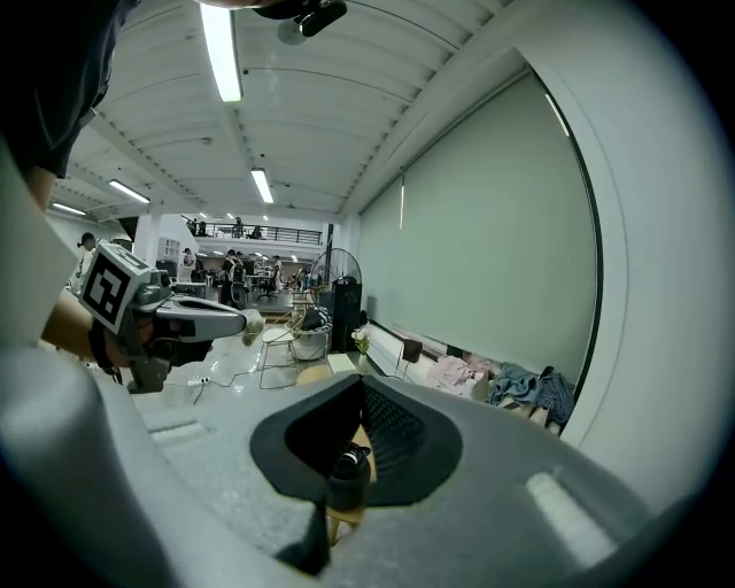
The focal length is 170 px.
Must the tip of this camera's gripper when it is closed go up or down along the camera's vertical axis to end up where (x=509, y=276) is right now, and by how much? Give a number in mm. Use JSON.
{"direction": "up", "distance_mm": 139}

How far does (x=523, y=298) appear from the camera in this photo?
78.5 cm

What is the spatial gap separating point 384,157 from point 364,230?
4.610 ft

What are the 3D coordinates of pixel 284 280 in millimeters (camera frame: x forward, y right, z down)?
(5164, -2590, -310)

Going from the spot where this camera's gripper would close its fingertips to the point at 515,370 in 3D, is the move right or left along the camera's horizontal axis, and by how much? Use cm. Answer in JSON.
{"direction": "right", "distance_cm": 81.5}

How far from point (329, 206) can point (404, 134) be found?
270.1cm

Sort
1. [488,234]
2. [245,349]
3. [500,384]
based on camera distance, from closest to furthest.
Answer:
[500,384] < [488,234] < [245,349]

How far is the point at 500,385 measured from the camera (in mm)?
660

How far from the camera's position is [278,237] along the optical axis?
4.909 m

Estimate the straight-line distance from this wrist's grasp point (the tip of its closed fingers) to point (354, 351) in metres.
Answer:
2.183

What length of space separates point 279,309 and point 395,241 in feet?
10.796

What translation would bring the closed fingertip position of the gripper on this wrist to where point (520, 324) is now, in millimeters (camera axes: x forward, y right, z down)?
(684, 885, 140)

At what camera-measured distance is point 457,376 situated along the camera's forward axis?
1.070 meters

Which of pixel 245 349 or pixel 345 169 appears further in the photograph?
pixel 345 169

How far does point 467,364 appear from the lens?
119.5 centimetres

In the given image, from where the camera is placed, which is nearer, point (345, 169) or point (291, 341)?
point (291, 341)

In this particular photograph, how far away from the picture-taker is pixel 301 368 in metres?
1.849

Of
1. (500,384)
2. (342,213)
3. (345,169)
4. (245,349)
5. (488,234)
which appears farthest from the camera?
(342,213)

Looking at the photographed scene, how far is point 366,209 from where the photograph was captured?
3.105 m

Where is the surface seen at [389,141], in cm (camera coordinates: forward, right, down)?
(170.0, 27.9, -178.5)

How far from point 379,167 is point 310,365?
2681mm

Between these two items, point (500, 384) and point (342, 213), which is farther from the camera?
point (342, 213)

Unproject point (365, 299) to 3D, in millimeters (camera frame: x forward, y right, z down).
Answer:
(2985, -15, 147)

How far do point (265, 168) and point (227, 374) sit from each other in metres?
2.996

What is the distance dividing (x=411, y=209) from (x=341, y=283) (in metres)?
1.127

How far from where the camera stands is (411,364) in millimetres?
1411

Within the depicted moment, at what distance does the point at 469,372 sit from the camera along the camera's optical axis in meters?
1.104
